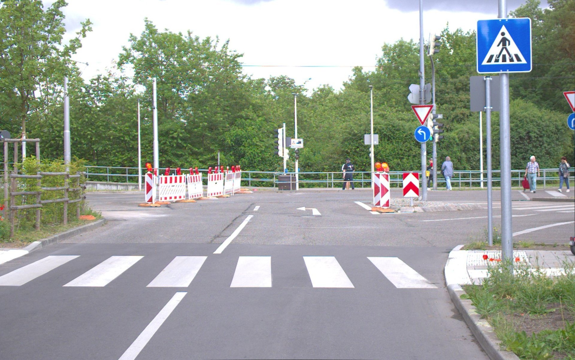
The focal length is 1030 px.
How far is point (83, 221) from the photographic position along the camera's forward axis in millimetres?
23898

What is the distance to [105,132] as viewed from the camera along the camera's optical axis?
67684mm

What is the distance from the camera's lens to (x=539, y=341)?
8355 millimetres

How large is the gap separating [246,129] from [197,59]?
5.47m

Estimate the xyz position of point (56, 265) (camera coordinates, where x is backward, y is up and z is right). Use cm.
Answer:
(-1492, -128, -334)

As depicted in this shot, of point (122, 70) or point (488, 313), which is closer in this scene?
point (488, 313)

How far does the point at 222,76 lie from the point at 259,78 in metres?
3.74

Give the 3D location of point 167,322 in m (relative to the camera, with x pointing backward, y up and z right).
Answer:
(-9.87, -1.39, -1.13)

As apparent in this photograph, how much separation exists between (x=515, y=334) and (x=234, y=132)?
194ft

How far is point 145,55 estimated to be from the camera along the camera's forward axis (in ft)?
225

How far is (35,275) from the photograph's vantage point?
1361 centimetres

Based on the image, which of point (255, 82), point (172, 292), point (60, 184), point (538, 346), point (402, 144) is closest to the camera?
point (538, 346)

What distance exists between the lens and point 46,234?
19.3 meters

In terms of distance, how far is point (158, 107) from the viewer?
6847 centimetres

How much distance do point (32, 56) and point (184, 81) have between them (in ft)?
149

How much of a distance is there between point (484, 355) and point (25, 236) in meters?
11.8

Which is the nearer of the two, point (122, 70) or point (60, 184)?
point (60, 184)

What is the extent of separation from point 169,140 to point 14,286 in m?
55.1

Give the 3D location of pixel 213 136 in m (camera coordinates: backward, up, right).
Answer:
(-68.30, 2.66, -4.76)

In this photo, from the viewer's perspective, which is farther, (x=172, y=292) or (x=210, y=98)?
(x=210, y=98)

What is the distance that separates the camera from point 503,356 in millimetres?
7770

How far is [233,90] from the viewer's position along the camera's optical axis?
6689cm

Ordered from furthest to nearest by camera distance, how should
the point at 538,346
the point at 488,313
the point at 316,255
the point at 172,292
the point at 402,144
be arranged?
the point at 402,144 → the point at 316,255 → the point at 172,292 → the point at 488,313 → the point at 538,346
